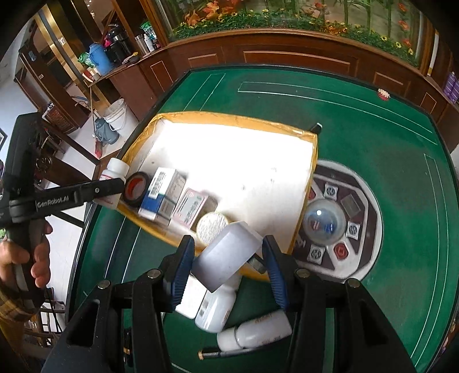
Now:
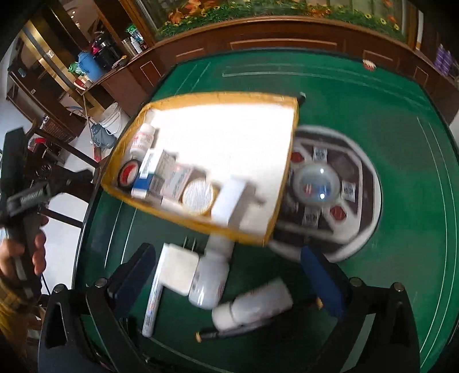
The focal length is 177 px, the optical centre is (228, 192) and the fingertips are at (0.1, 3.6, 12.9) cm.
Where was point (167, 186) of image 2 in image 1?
[179, 211]
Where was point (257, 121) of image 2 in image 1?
[274, 151]
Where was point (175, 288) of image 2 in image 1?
[183, 312]
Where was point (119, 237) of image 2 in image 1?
[121, 252]
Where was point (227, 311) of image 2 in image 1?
[232, 335]
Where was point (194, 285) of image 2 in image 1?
[202, 312]
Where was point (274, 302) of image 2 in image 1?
[275, 330]
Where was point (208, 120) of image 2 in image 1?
[223, 141]
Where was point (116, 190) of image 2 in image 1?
[121, 204]
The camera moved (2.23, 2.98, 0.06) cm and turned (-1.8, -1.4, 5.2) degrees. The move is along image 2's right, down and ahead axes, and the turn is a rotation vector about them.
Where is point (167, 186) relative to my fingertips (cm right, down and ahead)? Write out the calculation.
In image 1: (179, 211)
Lens distortion: too large to triangulate
Depth ~ 20.8 cm
Right of the camera ~ -7.5 cm
Down from the camera ~ -0.8 cm
Offset = (right, down, depth) - fingertips = (-7.5, -0.8, 20.8) - (0.1, 3.6, 12.9) = (-7.6, -4.4, 7.9) cm
Between the fingers? no
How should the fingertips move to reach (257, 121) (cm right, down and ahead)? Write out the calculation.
In image 1: (274, 151)
Lens distortion: too large to triangulate
Depth ~ 23.6 cm
Right of the camera ~ 4.1 cm
Down from the camera ~ -10.3 cm
Offset = (right, down, depth) - fingertips = (4.1, -10.3, 23.6) - (0.1, 3.6, 12.9) = (4.0, -13.9, 10.7) cm
Between the fingers? no
